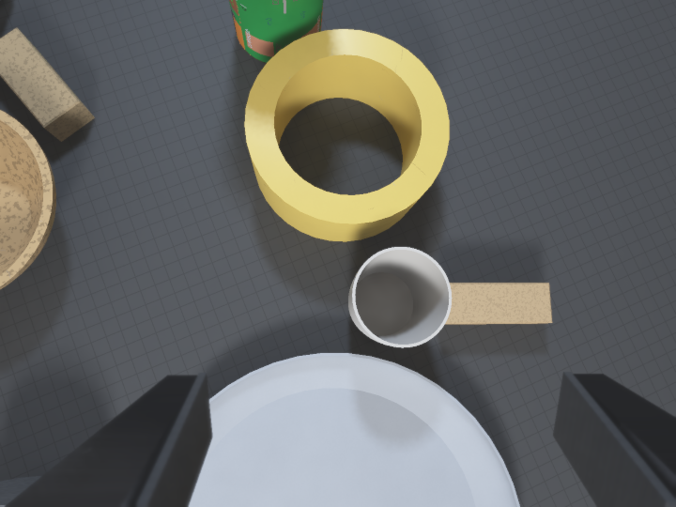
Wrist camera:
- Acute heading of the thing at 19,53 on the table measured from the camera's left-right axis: 49 deg
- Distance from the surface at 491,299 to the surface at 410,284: 4.4 cm
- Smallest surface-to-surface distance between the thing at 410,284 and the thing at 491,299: 1.0 cm
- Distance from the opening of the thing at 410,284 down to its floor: 5.7 cm
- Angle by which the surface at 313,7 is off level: 90 deg
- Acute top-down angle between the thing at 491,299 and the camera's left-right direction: 1 deg
